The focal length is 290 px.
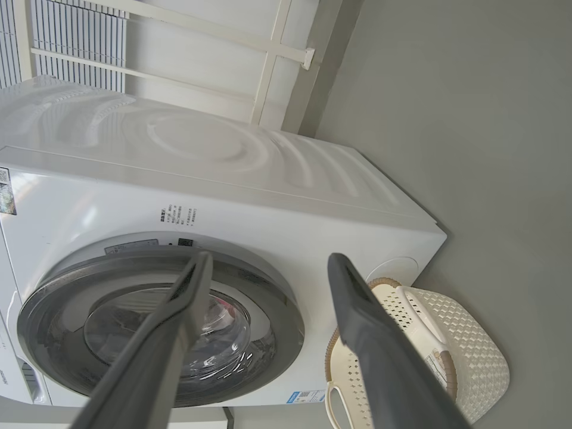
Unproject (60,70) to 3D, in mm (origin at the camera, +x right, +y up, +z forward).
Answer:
(-805, 517, 958)

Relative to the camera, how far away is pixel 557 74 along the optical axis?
0.419 metres

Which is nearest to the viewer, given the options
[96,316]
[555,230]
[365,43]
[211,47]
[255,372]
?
[555,230]

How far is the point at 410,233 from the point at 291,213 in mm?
216

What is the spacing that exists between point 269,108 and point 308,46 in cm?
27.6

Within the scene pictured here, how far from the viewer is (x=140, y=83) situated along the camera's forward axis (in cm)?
105.8

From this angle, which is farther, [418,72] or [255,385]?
[418,72]

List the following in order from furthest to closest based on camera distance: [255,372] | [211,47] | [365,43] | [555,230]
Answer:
[211,47] → [365,43] → [255,372] → [555,230]

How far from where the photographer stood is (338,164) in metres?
0.691

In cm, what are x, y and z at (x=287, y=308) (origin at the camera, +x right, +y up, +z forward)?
(0.2, -15.1, 46.6)

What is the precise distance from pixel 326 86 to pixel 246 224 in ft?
2.695

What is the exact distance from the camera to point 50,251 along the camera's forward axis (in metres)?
0.381

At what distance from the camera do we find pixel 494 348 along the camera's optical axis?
0.413 meters

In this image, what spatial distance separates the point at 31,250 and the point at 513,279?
2.278 feet

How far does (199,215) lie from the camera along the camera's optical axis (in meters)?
0.402

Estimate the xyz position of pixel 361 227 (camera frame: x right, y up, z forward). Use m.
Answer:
(0.119, -0.021, 0.475)

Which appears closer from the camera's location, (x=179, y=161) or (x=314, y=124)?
(x=179, y=161)

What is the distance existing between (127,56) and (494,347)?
1278 mm

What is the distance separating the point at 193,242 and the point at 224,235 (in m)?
0.047

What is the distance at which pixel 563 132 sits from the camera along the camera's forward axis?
40.8 cm

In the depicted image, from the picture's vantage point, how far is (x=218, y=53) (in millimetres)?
1057

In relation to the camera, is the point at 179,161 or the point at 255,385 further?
the point at 255,385

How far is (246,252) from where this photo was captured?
0.446m
